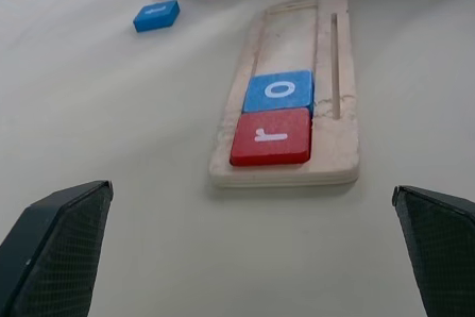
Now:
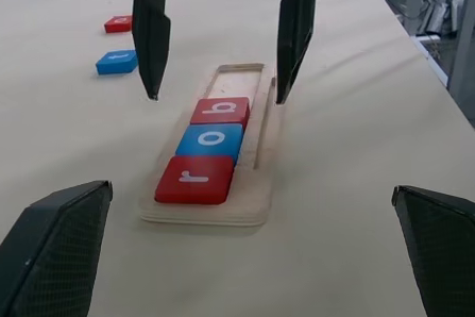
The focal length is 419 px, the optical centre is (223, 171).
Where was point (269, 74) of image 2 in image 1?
[327, 10]
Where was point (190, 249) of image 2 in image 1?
[279, 215]
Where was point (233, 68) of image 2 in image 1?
[283, 8]
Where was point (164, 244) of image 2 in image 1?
[248, 211]
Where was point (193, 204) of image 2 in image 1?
[274, 165]
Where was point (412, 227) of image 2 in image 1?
on the gripper
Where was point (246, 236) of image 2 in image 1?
[338, 196]
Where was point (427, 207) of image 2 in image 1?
on the gripper
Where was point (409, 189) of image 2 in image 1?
on the gripper
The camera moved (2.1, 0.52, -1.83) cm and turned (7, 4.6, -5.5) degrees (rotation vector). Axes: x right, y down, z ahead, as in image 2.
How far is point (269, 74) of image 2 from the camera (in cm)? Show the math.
Match in image 1: (327, 10)
Lens distortion: small
With the camera's turn undone = (327, 10) rotated by (-7, -4.6, 5.5) degrees = (301, 77)
Shift in x = 301 - 269 = 32 px
Pixels from centre = 301 - 223 = 78 px
Depth = (focal length * move right - pixels from centre * move ahead) / shift = (419 * 2.1 - 78 * (-1.83)) / 32 = (879.9 - (-142.74)) / 32 = 1022.64 / 32 = 32.0 cm
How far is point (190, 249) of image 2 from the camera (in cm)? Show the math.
Match in image 1: (279, 215)
Lens distortion: small
With the camera's turn undone = (279, 215) rotated by (-7, -4.6, 5.5) degrees = (239, 271)
Shift in x = 239 - 190 = 49 px
Pixels from centre = 239 - 223 = 16 px
Depth = (focal length * move right - pixels from centre * move ahead) / shift = (419 * 2.1 - 16 * (-1.83)) / 49 = (879.9 - (-29.28)) / 49 = 909.18 / 49 = 18.6 cm
